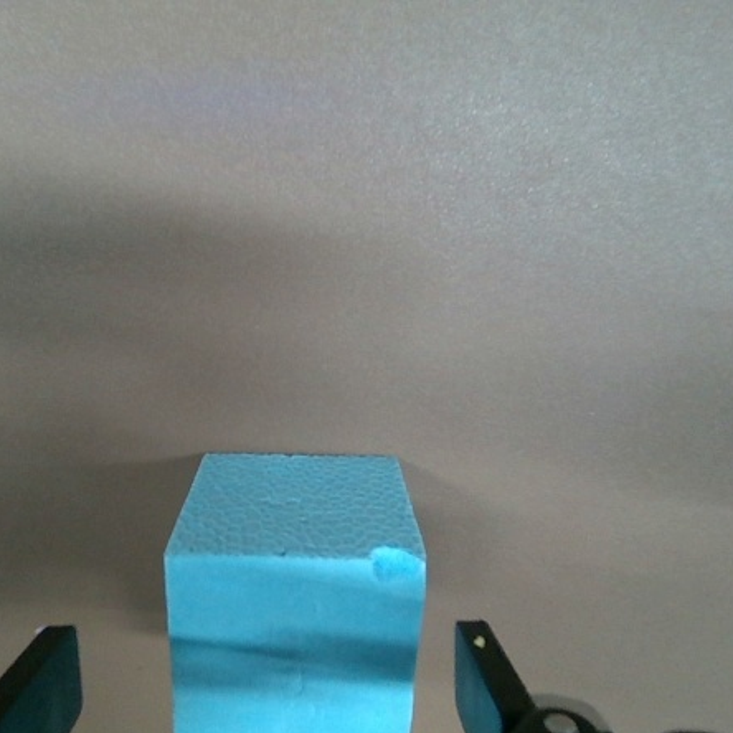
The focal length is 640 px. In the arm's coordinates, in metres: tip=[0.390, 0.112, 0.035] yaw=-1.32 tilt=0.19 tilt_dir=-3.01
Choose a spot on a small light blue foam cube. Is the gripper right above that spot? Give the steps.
Small light blue foam cube: pixel (294, 610)
Going straight down, the gripper lands at: (268, 631)
Error right in the picture ≈ 0.008 m
Error up in the picture ≈ 0.018 m
Picture right, in the arm's axes = (cos(yaw), sin(yaw)) = (cos(-1.32), sin(-1.32)) = (0.248, -0.969)
Picture up, in the arm's axes = (-sin(yaw), cos(yaw)) = (0.969, 0.248)
Move = error right × picture right + error up × picture up = 0.008 × (0.248, -0.969) + 0.018 × (0.969, 0.248) = (0.019, -0.003) m
New position = tip + move = (0.390, 0.112) + (0.019, -0.003) = (0.409, 0.109) m
Distance to move = √(0.019² + (-0.003)²) = 0.019 m
Lined up (within 0.02 m)? 0.019 < 0.02, so yes
